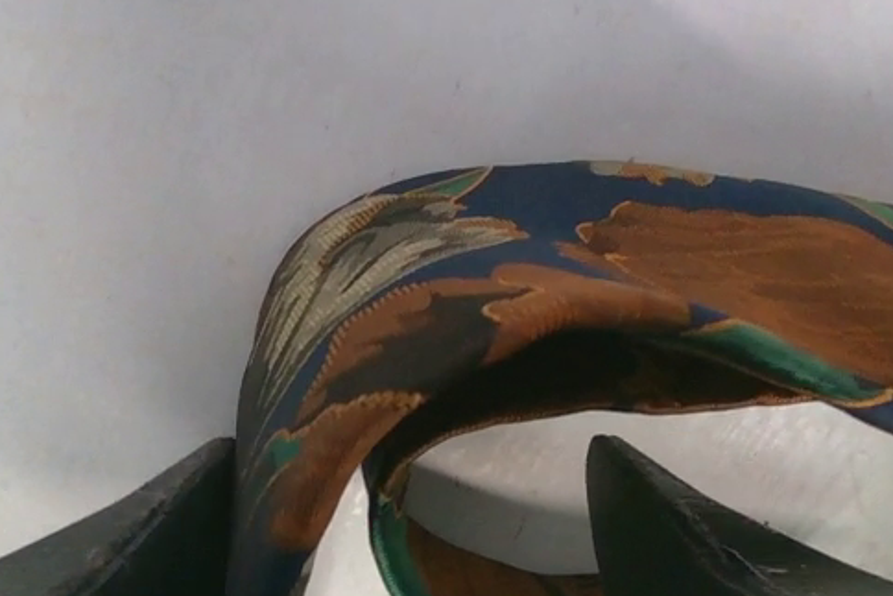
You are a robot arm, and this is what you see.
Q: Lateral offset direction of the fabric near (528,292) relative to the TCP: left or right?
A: Right.
